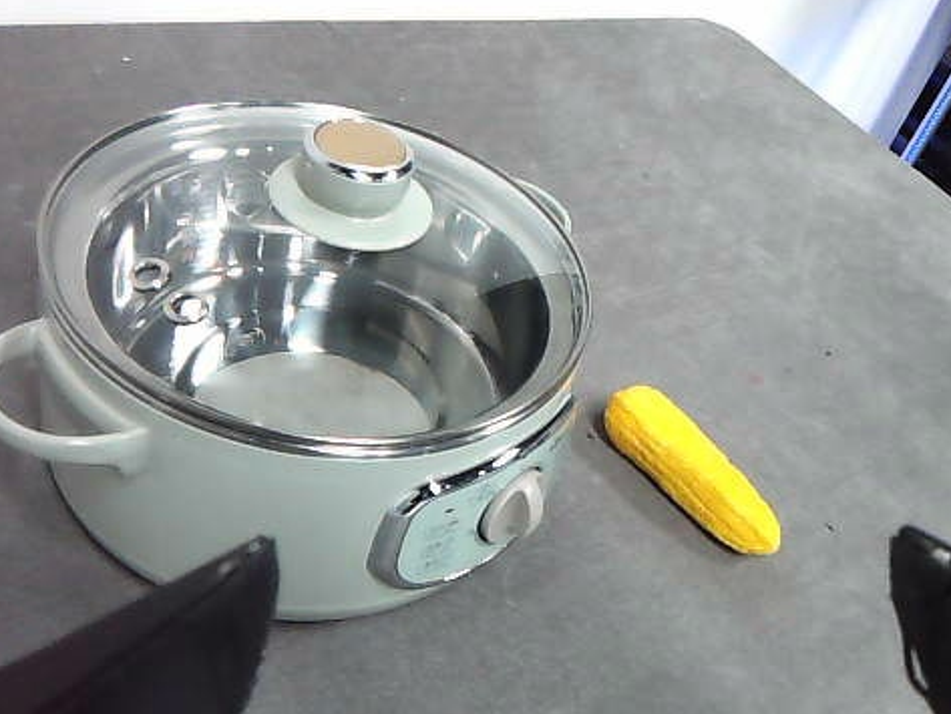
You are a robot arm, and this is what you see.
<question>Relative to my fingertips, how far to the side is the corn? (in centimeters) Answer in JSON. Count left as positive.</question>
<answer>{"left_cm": -3.9}</answer>
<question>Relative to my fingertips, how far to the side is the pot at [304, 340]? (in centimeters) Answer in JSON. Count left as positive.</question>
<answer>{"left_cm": 16.3}</answer>
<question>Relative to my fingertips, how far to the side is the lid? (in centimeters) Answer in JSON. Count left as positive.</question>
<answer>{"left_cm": 15.5}</answer>
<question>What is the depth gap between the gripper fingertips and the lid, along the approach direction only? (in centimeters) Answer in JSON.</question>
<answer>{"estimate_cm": 37.6}</answer>
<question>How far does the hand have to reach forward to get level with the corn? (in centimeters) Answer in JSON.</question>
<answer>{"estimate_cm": 39.9}</answer>
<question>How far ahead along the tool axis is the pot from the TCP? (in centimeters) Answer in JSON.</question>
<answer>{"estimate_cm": 38.8}</answer>
